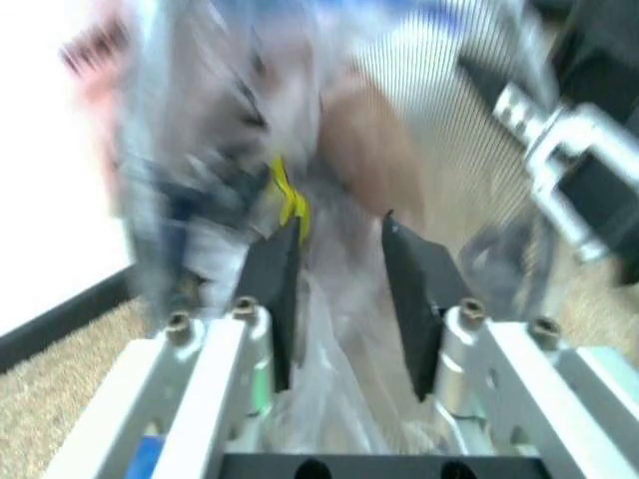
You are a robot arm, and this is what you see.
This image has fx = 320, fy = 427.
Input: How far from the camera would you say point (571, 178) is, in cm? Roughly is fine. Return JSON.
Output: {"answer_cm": 17}
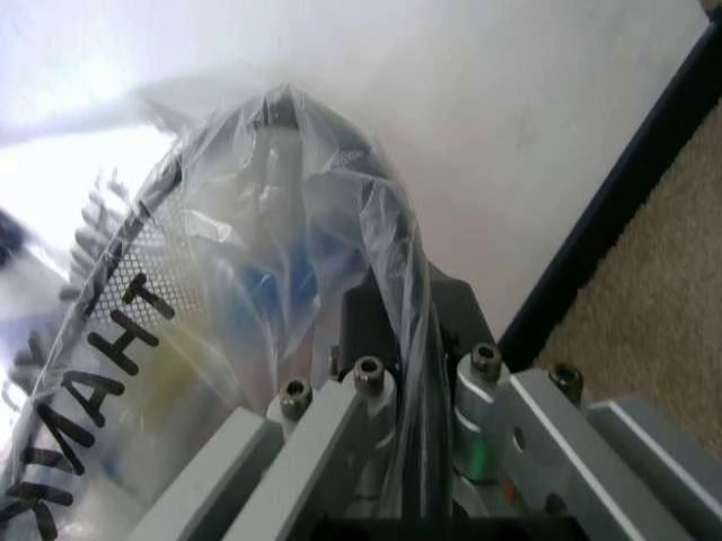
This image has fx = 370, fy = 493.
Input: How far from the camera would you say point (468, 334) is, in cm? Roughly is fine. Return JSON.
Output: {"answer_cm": 10}
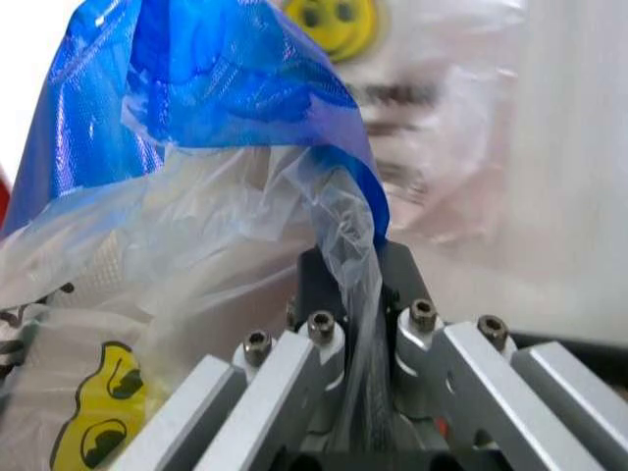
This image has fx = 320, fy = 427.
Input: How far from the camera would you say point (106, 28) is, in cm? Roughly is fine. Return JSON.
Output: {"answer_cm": 10}
